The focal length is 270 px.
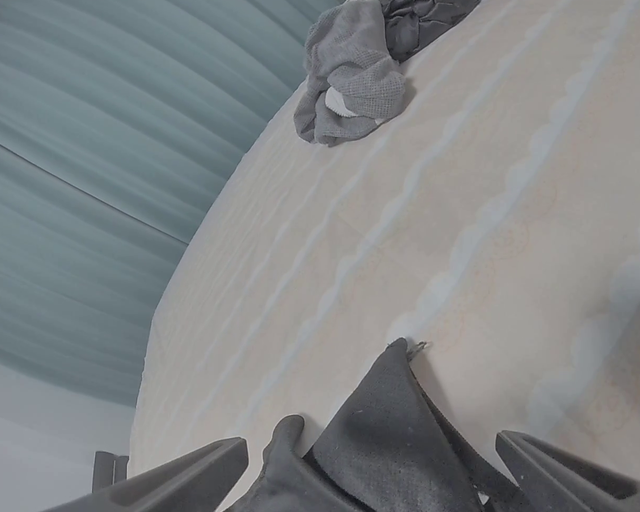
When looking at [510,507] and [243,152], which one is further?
[243,152]

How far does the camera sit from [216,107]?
127.0cm

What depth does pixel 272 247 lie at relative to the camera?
340 millimetres

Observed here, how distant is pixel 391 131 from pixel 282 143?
436 mm

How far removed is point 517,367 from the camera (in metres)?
0.086

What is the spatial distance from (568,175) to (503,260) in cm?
5.9

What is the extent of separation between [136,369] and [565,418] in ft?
8.426

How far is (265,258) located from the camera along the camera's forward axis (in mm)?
342

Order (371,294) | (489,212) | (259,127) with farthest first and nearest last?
(259,127), (371,294), (489,212)

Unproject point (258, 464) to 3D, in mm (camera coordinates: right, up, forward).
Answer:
(-55, -159, 176)

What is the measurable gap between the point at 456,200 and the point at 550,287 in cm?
8.0

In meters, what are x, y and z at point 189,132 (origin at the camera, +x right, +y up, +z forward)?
(-0.656, 0.620, 1.291)

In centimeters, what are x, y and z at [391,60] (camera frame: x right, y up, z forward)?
(6.8, 21.3, 26.1)

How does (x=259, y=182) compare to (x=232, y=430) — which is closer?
(x=232, y=430)

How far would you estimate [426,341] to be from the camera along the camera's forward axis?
12.5 centimetres

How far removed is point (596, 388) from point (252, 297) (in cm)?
31.4

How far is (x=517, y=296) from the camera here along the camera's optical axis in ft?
0.328

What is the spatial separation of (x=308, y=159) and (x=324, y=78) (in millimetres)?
117

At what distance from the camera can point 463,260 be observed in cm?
13.1

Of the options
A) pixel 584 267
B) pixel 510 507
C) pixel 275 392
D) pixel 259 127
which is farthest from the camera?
pixel 259 127

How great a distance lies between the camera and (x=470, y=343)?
106 mm

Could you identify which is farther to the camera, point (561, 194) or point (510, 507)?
point (561, 194)

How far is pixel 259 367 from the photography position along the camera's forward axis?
9.30 inches
